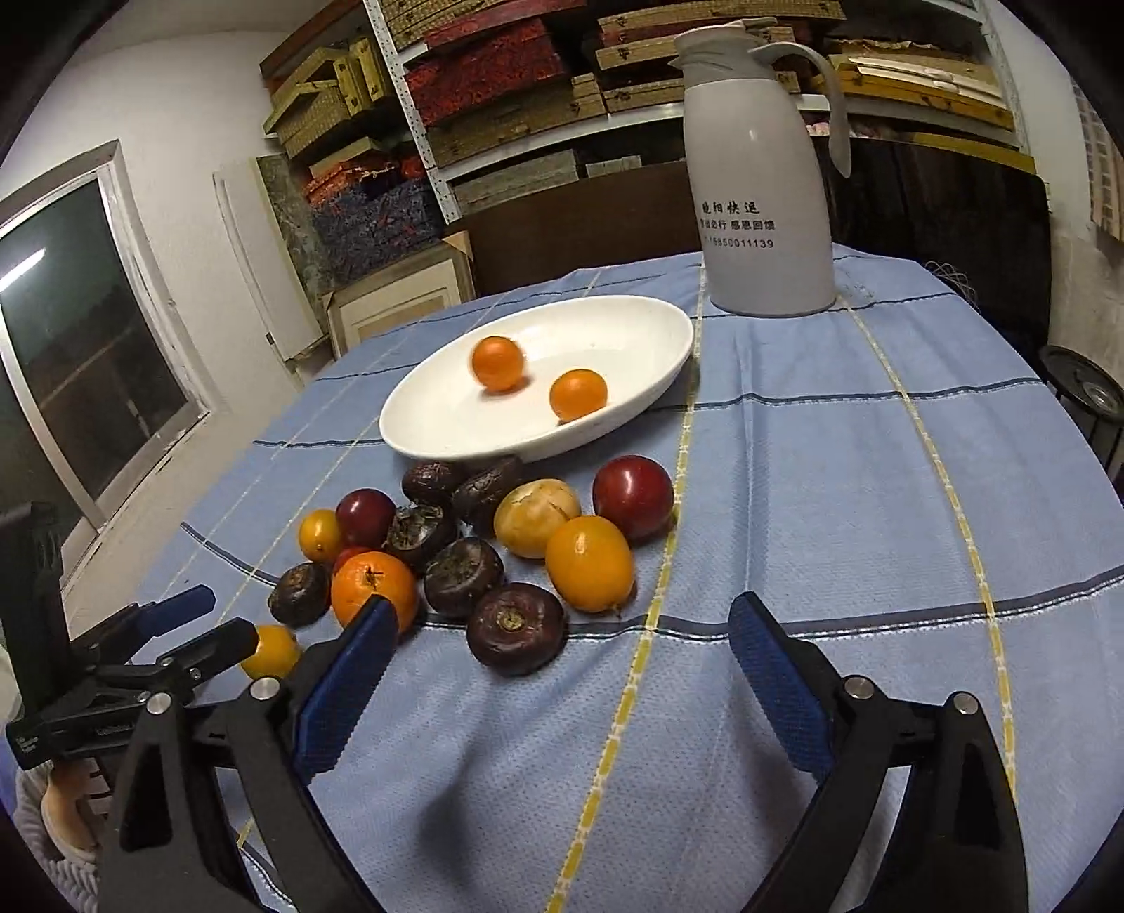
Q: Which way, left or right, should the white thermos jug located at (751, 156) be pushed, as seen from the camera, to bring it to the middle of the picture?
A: left
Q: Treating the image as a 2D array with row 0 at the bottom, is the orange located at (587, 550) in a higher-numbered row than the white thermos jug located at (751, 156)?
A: no
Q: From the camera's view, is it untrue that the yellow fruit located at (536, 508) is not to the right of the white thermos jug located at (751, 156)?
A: no
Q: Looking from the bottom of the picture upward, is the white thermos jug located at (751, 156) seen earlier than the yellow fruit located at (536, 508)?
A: no
